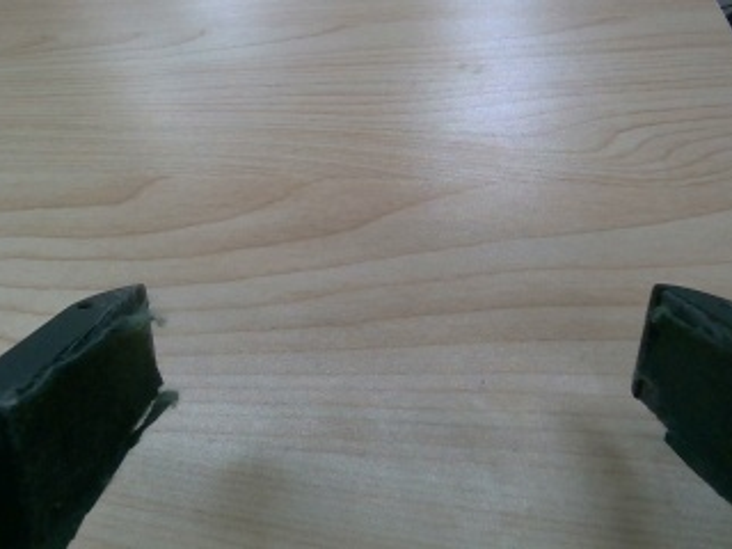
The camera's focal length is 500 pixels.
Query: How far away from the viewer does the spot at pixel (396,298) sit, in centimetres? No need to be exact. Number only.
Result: 13
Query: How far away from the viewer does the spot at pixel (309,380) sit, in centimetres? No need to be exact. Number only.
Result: 12
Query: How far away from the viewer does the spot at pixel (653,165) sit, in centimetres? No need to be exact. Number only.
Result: 15
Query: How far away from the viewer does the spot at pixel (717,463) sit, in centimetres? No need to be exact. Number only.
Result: 7
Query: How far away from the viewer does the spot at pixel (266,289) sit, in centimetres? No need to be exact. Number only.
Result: 14
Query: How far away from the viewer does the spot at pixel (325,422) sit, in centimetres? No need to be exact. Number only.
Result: 11
